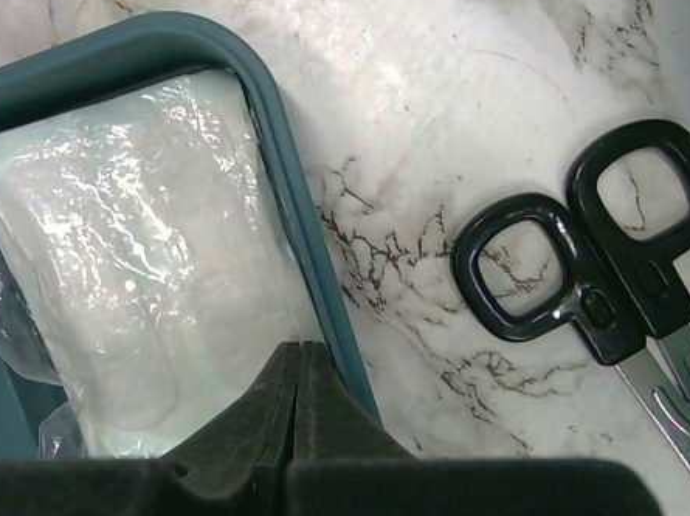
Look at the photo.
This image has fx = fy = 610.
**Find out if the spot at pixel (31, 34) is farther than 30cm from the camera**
Nope

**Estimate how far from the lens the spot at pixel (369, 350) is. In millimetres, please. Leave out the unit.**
154

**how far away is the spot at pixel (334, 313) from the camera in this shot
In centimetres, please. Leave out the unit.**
14.2

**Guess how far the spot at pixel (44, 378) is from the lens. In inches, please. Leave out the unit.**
6.0

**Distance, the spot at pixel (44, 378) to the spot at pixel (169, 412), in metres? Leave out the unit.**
0.035

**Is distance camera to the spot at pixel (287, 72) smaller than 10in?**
Yep

